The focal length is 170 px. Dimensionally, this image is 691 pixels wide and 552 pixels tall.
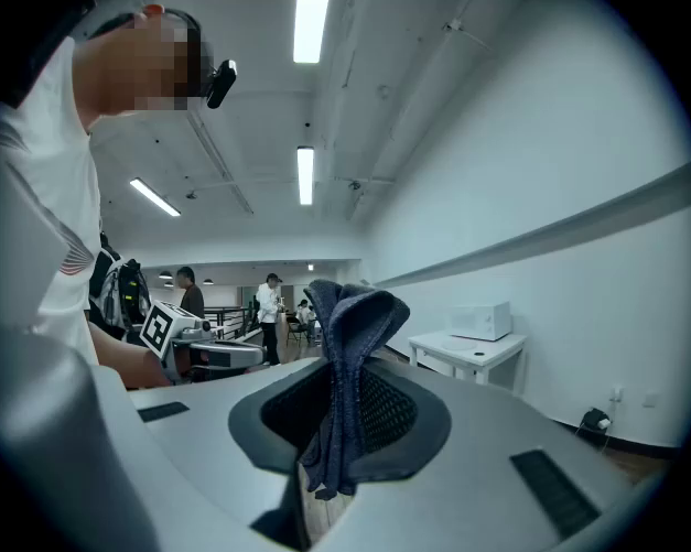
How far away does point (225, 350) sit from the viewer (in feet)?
0.566

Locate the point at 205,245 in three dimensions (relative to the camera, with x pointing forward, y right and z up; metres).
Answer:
(3.332, -3.423, 0.749)

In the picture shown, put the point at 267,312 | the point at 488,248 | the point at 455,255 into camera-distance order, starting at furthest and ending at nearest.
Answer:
the point at 267,312 > the point at 455,255 > the point at 488,248

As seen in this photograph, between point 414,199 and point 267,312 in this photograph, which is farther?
point 267,312

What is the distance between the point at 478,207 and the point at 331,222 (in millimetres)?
3364

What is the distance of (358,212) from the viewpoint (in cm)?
372.4

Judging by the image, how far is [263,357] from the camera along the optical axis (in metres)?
0.198

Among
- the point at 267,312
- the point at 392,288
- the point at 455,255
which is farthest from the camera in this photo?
the point at 392,288

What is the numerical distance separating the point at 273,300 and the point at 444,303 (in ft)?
8.352

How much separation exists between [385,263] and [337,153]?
214.5cm

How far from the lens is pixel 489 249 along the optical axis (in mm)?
1260

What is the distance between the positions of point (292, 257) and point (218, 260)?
1794 millimetres

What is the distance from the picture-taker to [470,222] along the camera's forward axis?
4.294ft

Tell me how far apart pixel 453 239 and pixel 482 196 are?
0.520 m

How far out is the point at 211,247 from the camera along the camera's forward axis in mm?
3355

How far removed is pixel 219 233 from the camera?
3.455 meters

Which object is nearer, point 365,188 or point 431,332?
point 431,332

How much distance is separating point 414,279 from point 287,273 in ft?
13.150

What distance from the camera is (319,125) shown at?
5.780 ft

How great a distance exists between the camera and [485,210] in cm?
112.7

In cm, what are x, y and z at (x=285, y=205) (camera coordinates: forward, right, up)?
(361.4, -139.7, 165.8)

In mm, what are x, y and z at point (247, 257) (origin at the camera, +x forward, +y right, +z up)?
(3497, -2256, 428)
